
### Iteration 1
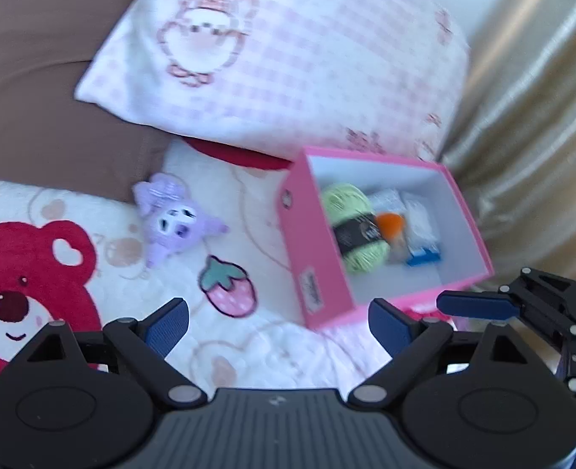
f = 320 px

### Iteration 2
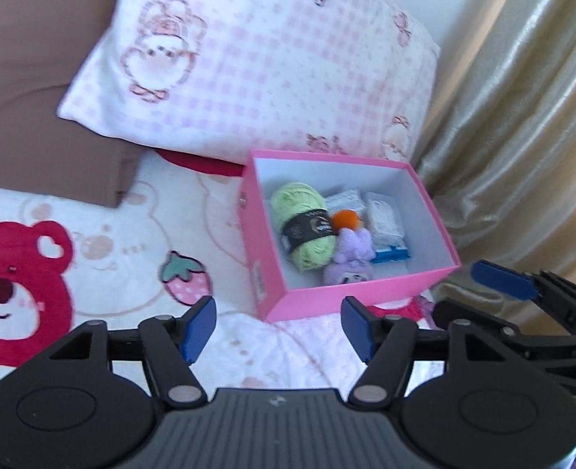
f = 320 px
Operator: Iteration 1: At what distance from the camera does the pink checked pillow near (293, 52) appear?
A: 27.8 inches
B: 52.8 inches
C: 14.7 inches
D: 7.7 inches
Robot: C
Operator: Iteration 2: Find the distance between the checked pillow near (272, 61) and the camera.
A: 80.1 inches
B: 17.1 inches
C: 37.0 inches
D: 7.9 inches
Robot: B
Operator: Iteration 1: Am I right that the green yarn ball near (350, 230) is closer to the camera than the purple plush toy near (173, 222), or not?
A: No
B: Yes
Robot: A
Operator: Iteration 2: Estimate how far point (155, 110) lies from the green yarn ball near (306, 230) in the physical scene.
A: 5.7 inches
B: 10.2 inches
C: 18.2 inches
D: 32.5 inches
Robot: B
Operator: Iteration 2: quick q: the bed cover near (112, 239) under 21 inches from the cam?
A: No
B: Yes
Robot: B
